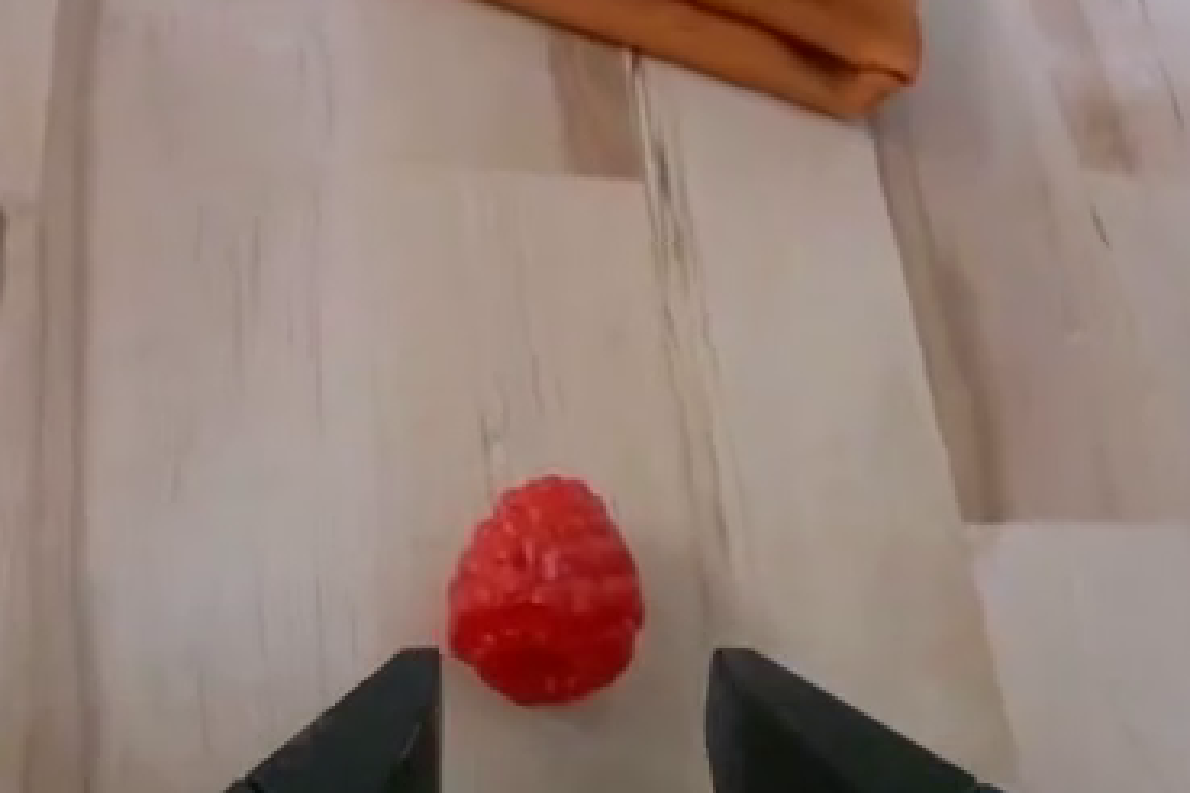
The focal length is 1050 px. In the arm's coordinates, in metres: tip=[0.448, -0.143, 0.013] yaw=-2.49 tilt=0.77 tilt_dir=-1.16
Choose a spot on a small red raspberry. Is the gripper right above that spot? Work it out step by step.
Small red raspberry: at (546, 591)
Spot straight below the gripper: (539, 742)
Gap right in the image ~ -0.003 m
Gap up in the image ~ 0.015 m
Image right, in the arm's axes = (cos(yaw), sin(yaw)) = (cos(-2.49), sin(-2.49)) = (-0.795, -0.606)
Image up, in the arm's axes = (-sin(yaw), cos(yaw)) = (0.606, -0.795)
Move = gap right * image right + gap up * image up = -0.003 * (-0.795, -0.606) + 0.015 * (0.606, -0.795) = (0.011, -0.010) m
New position = tip + move = (0.448, -0.143) + (0.011, -0.010) = (0.459, -0.153) m
Distance to move = sqrt(0.011**2 + (-0.010)**2) = 0.015 m
Lined up (within 0.02 m)? 0.015 < 0.02, so yes
